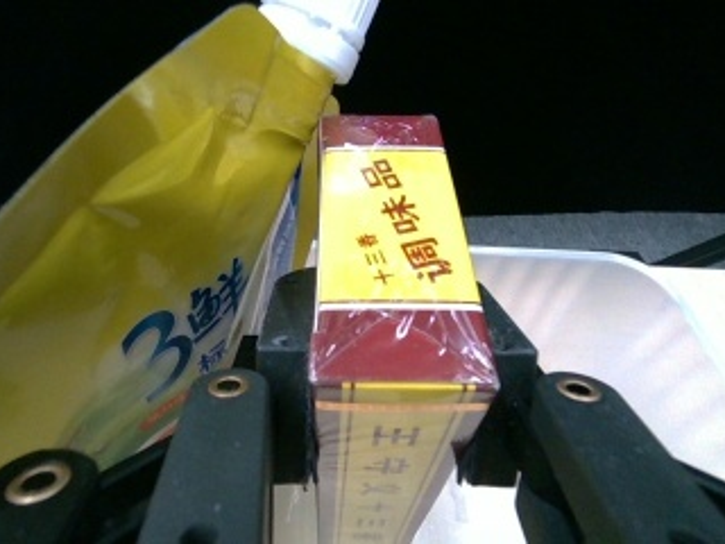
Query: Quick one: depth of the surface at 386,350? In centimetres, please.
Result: 6.8cm from the camera.
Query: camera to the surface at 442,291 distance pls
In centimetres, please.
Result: About 7.5cm.
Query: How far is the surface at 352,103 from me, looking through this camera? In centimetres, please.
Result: Roughly 79.1cm from the viewpoint.
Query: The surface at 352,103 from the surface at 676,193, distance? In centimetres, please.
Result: My estimate is 65.6cm.
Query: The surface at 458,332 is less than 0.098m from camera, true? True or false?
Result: true
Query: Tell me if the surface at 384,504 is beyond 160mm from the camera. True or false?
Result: false
